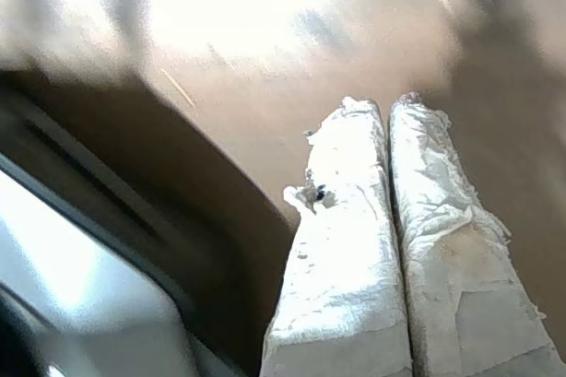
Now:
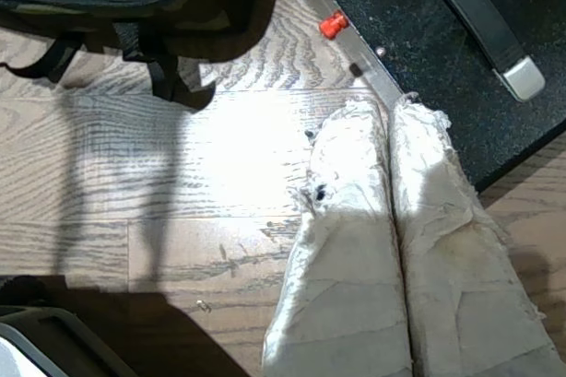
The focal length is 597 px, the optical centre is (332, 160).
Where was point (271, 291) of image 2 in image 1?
[264, 95]
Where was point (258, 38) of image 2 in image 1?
out of view
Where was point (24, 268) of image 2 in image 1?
out of view
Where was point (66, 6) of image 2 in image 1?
out of view
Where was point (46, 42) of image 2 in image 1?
out of view
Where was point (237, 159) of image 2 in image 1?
out of view
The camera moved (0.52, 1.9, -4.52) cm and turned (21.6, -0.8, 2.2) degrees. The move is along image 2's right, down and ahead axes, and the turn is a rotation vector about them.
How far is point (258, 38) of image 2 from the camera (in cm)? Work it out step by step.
In image 1: out of view, so can't triangulate
Depth by eye ≈ 62.7 cm
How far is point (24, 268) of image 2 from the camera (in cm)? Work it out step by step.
In image 1: out of view, so can't triangulate
Depth by eye ≈ 61.9 cm
